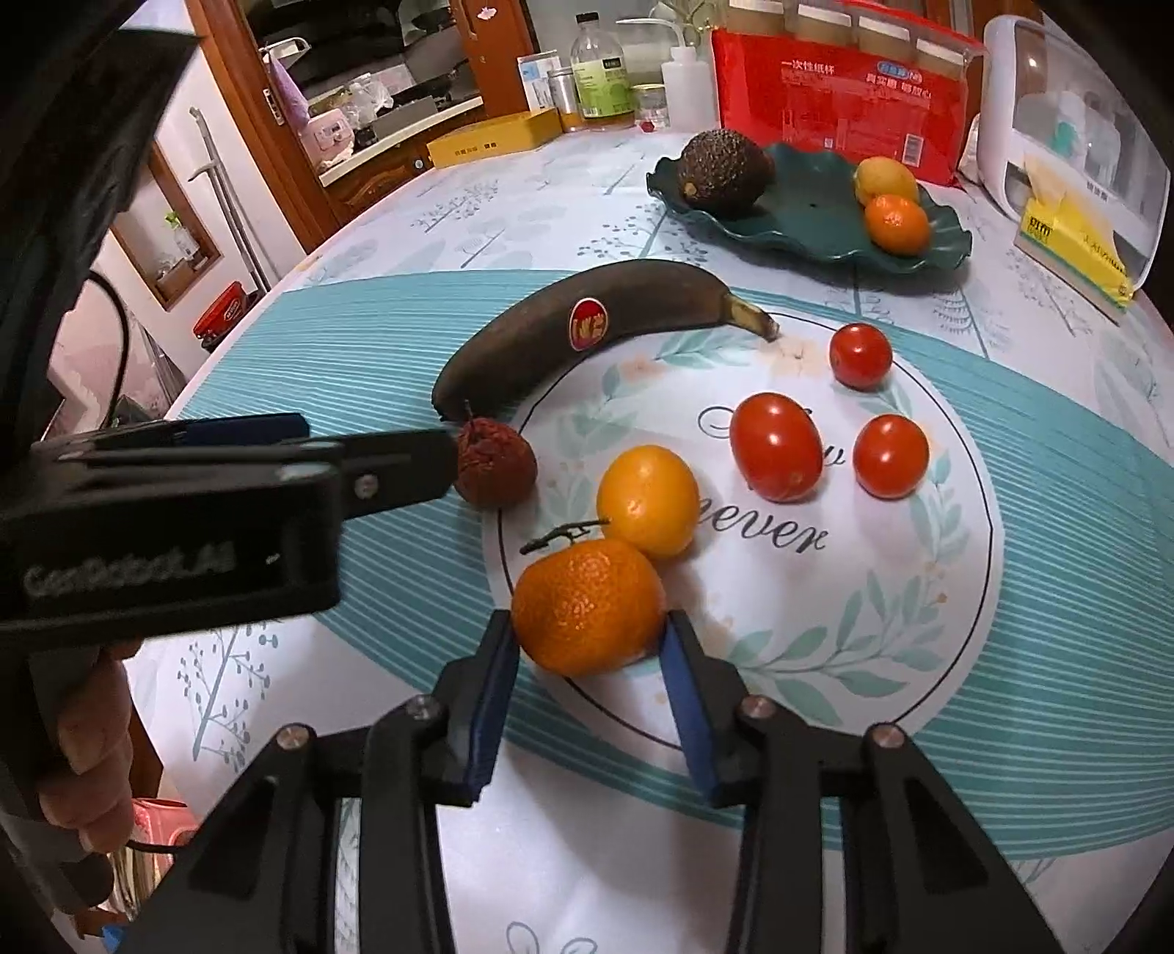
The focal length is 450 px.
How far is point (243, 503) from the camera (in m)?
0.049
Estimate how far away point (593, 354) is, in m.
0.198
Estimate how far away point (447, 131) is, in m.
1.214
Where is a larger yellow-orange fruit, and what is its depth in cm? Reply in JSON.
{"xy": [588, 607], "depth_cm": 10.2}
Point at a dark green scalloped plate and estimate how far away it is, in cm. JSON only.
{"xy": [808, 213], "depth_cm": 23.7}
